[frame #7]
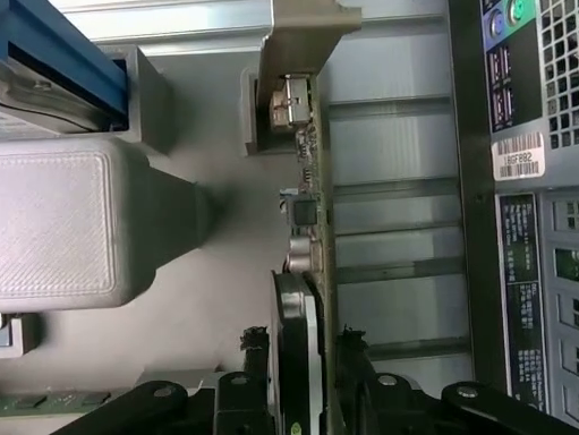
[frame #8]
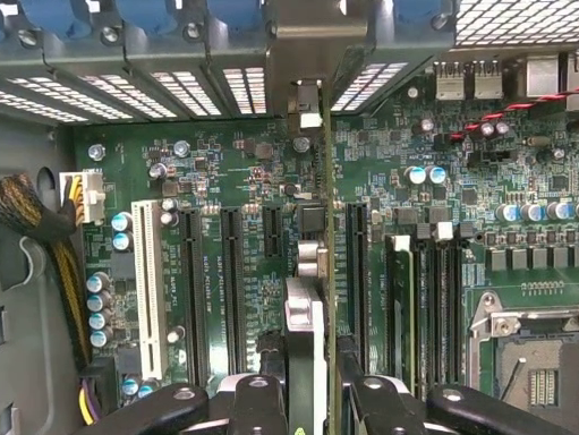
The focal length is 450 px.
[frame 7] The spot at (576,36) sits 145 mm from the camera.
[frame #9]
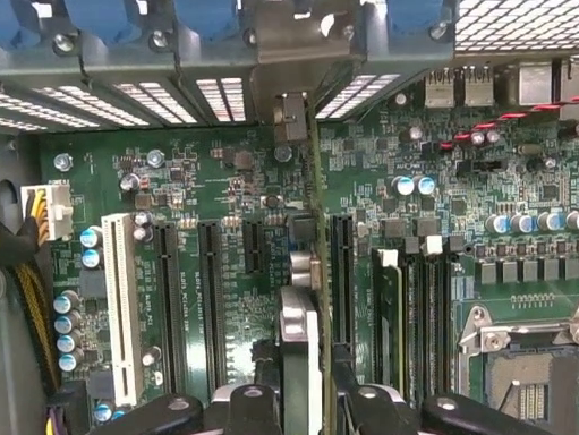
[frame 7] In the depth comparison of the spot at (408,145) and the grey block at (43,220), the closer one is the grey block at (43,220).
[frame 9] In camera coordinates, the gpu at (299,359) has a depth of 133 mm.
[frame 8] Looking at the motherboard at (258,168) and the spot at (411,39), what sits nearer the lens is the spot at (411,39).
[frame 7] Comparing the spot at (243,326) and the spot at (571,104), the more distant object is the spot at (243,326).
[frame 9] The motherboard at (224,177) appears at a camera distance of 205 mm.
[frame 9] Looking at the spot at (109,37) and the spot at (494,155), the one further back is the spot at (494,155).
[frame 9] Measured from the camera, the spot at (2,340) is 175 mm away.
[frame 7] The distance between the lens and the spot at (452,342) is 220 mm.
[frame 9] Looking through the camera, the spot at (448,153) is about 210 mm away.
